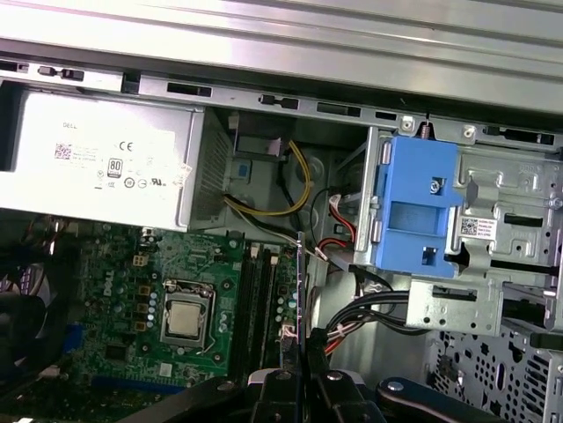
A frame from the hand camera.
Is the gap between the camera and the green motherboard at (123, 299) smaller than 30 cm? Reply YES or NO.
NO

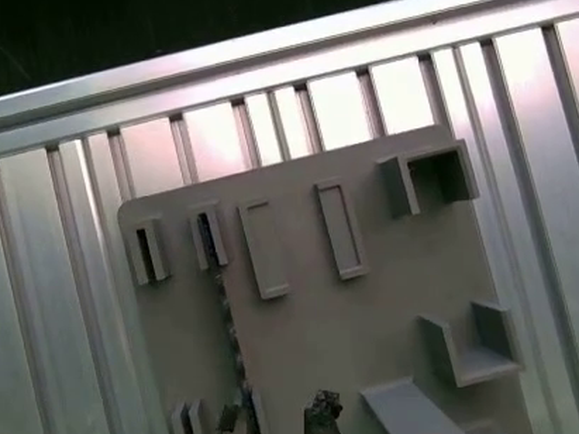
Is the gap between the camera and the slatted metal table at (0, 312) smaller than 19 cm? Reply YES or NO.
NO

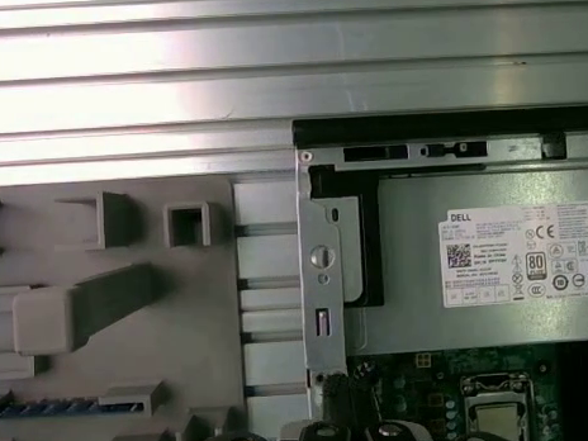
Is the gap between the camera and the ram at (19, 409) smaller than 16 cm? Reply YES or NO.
NO

